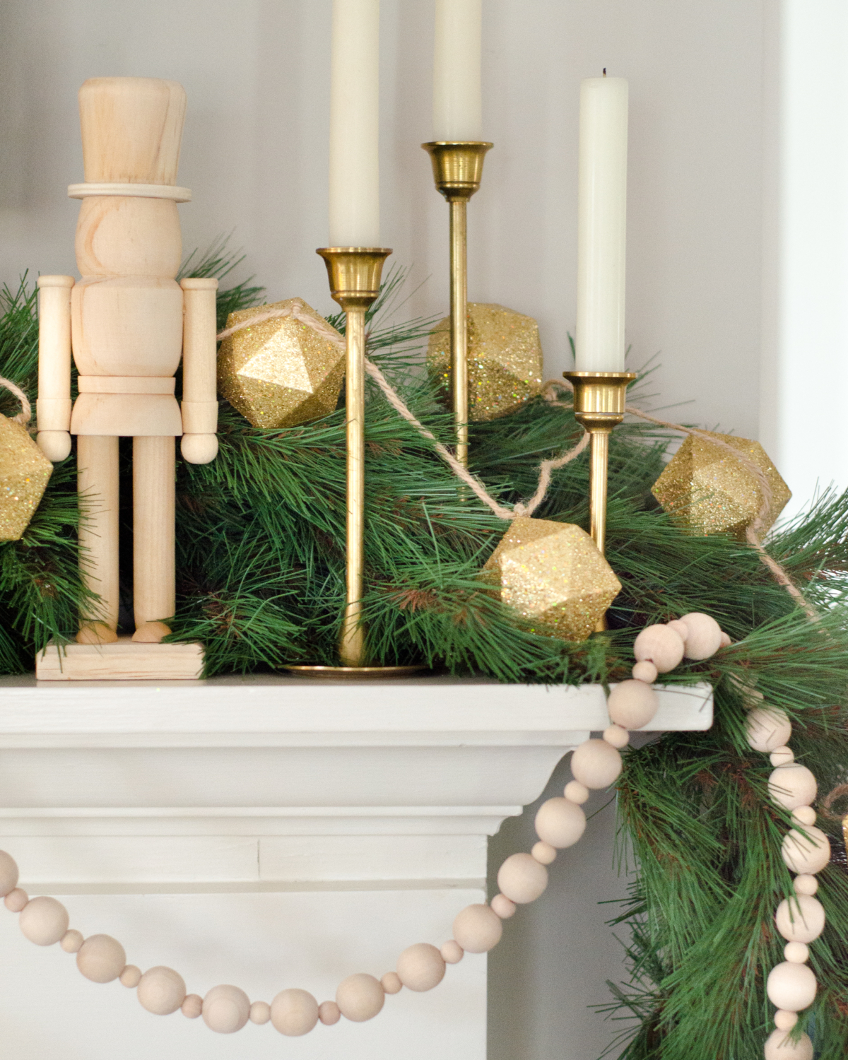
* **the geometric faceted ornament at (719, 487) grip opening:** 2.6 in
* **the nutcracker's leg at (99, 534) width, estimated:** 0.6 in
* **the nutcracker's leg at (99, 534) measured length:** 3.6 in
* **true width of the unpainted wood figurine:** 2.9 in
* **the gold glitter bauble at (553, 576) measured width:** 2.2 in
